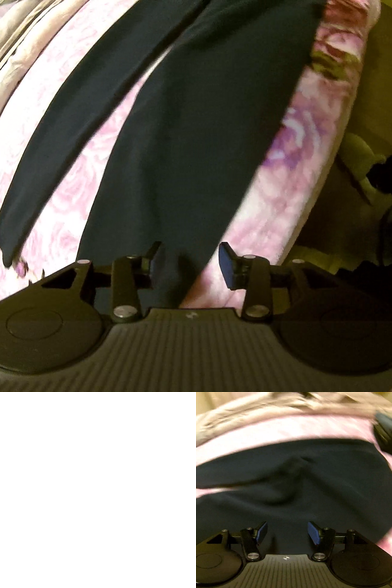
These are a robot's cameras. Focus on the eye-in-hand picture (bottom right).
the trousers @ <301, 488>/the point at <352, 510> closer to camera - The point at <352, 510>
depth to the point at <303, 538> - 19.5 centimeters
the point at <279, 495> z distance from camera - 27.9 centimeters
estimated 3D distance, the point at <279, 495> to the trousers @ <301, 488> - 5.8 centimeters
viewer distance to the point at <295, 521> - 24.2 centimeters
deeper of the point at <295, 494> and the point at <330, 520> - The point at <295, 494>
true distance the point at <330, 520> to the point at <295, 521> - 7.7 centimeters
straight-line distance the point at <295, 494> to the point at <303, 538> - 11.4 centimeters
